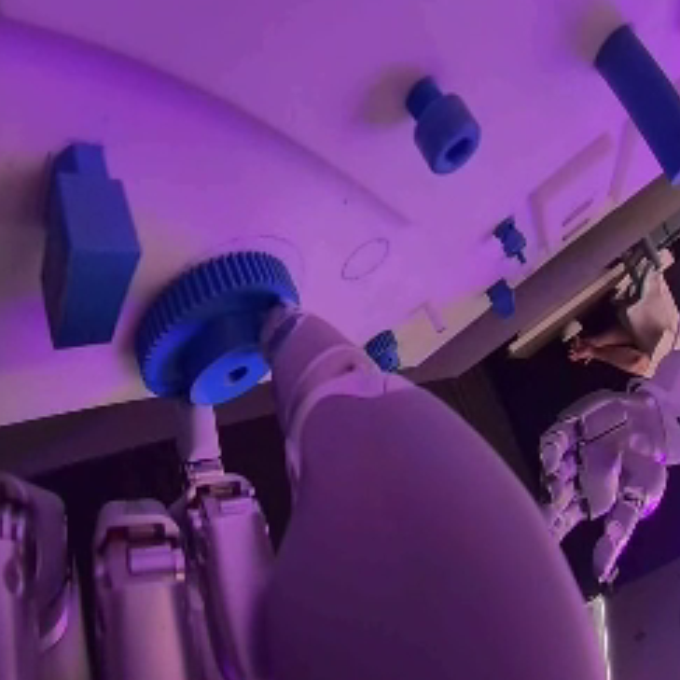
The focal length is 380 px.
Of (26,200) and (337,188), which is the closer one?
(26,200)

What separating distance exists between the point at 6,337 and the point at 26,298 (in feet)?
0.047

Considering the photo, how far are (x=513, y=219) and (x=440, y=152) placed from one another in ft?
0.516

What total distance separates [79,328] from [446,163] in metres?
0.083

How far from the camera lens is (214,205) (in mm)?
100

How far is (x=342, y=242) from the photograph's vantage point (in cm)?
15.3

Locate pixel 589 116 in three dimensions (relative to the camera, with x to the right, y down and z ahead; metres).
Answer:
(0.115, -0.090, 0.153)

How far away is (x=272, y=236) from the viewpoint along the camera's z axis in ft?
0.416

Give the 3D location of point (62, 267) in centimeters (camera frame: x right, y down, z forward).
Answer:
(-4.6, -1.3, 5.4)

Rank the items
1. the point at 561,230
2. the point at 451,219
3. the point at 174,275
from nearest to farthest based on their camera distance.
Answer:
1. the point at 174,275
2. the point at 451,219
3. the point at 561,230

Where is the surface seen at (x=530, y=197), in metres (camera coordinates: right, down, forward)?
(0.108, -0.070, 0.206)

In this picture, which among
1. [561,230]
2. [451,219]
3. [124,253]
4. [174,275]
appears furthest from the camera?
[561,230]

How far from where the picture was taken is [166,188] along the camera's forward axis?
0.087m

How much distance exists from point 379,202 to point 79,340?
109 millimetres

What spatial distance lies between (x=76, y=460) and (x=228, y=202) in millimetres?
148

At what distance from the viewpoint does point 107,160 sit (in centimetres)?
7.1

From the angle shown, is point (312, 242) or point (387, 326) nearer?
point (312, 242)

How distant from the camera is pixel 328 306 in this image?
0.191 meters

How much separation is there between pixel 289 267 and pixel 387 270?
0.065 meters

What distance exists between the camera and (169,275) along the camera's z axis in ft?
0.362

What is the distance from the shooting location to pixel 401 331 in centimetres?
29.2

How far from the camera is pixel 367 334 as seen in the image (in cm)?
25.6

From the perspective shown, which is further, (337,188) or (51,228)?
(337,188)
